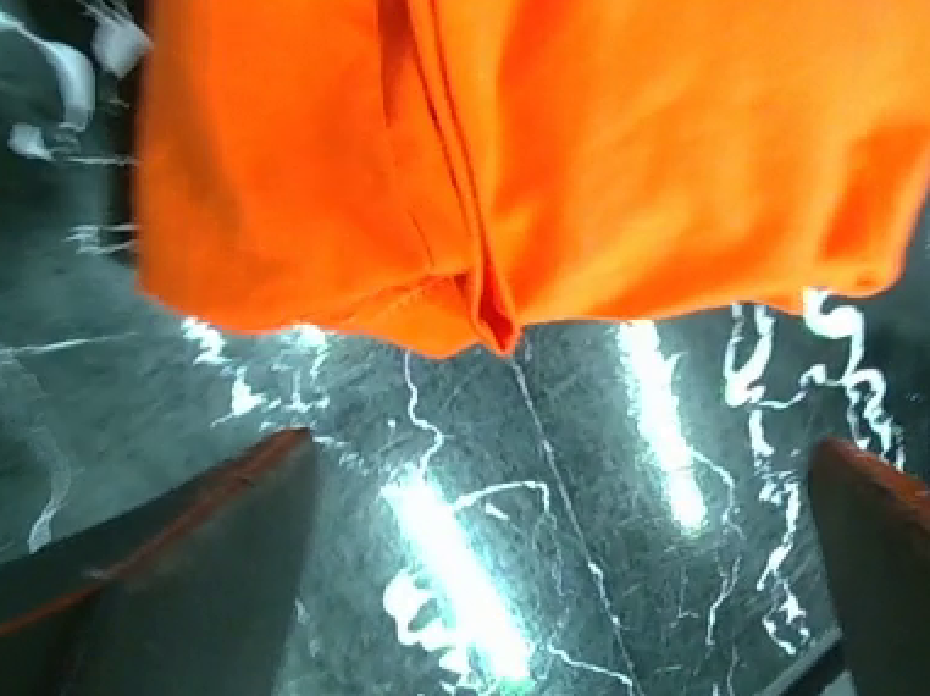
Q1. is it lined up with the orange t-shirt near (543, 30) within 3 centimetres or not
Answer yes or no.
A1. Yes.

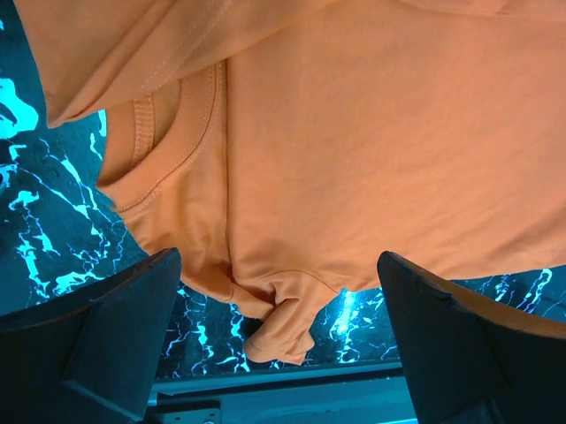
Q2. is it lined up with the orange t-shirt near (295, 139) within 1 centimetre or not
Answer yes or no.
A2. No.

